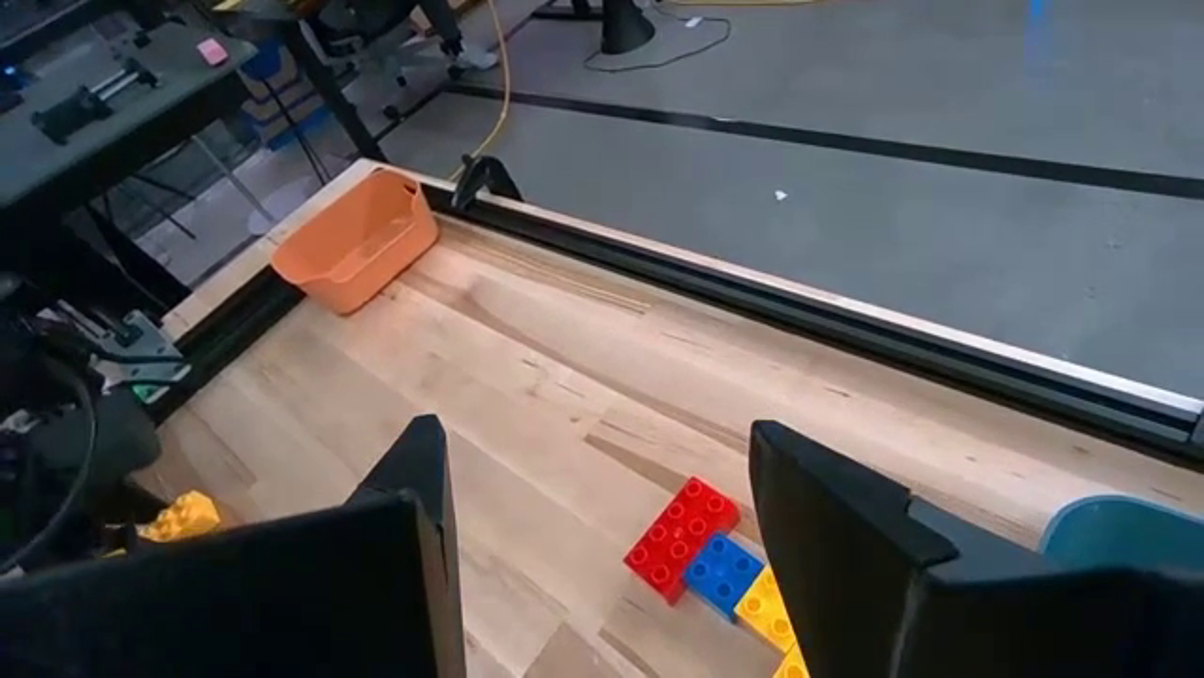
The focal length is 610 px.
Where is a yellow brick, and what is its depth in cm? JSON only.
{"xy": [762, 609], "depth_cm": 29.8}
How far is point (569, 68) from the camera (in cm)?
291.7
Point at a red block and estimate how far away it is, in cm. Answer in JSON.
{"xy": [700, 515], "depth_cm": 34.1}
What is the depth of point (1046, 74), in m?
1.865
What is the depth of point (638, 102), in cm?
251.8
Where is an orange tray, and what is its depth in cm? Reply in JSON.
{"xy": [352, 247], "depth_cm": 66.2}
